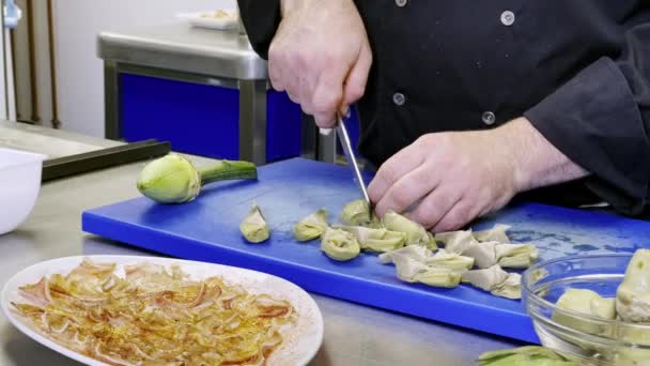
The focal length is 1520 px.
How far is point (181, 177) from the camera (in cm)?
162.6
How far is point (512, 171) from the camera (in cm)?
160.8
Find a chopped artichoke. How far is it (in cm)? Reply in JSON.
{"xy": [423, 272], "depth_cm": 139.9}
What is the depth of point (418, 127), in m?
1.811
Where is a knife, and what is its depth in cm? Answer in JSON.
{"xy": [352, 159], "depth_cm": 168.6}
